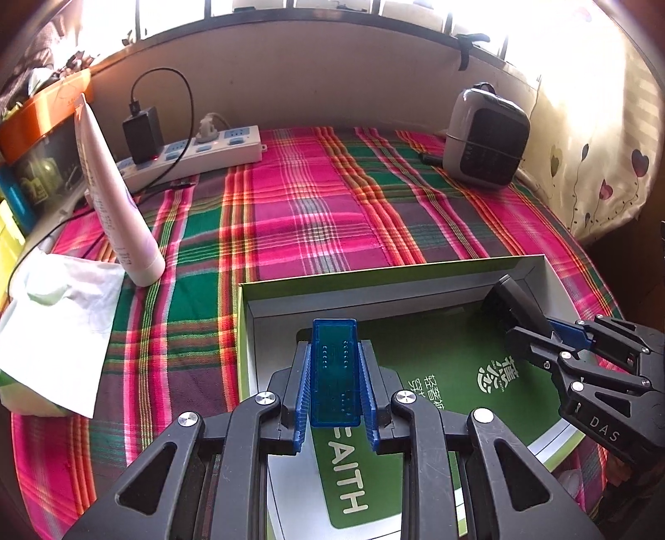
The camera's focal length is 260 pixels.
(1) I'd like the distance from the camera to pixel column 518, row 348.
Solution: Its depth is about 0.131 m.
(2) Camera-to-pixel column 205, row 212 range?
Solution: Looks like 0.212 m.
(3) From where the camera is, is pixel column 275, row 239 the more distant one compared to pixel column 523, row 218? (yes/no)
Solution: No
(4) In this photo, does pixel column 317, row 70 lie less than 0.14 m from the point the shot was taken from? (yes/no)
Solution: No
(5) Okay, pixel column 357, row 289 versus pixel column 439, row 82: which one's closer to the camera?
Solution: Pixel column 357, row 289 sits closer.
